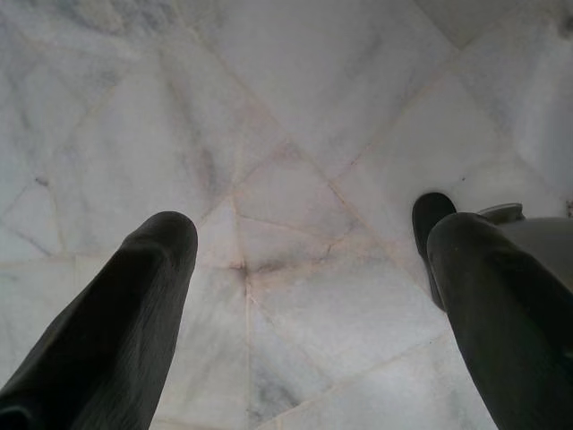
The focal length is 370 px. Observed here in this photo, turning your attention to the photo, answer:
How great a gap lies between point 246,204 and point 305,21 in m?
0.33

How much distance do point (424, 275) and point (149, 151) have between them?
1.746ft

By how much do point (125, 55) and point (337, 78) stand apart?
15.74 inches

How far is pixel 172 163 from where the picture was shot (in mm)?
655

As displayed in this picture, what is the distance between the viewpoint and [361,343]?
0.61 m

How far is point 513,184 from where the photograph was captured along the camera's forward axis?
552 mm

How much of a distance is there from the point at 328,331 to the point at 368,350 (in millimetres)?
74

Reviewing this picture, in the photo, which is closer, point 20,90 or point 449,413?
point 449,413

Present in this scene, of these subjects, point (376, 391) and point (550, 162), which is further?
point (376, 391)

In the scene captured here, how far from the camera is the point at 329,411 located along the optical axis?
62.8 cm

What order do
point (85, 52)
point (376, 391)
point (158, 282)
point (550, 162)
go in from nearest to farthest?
point (158, 282)
point (550, 162)
point (376, 391)
point (85, 52)

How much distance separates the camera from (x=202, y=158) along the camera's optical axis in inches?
25.30

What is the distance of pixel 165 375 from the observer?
8.1 centimetres

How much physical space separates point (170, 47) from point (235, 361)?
0.59 metres

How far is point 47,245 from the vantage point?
0.73 meters

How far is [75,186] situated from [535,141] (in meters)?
0.82

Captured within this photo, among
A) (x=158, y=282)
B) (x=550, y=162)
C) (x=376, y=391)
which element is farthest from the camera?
(x=376, y=391)

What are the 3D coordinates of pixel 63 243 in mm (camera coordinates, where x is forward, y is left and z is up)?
(718, 456, -60)

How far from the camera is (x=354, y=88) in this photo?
1.948ft

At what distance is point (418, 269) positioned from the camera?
58.3 cm

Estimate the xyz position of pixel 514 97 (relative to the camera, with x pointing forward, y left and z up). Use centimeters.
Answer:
(54.4, -34.3, 17.7)

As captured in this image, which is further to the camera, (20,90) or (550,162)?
(20,90)

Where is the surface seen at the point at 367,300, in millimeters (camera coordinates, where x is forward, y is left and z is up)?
(602, -131, -146)
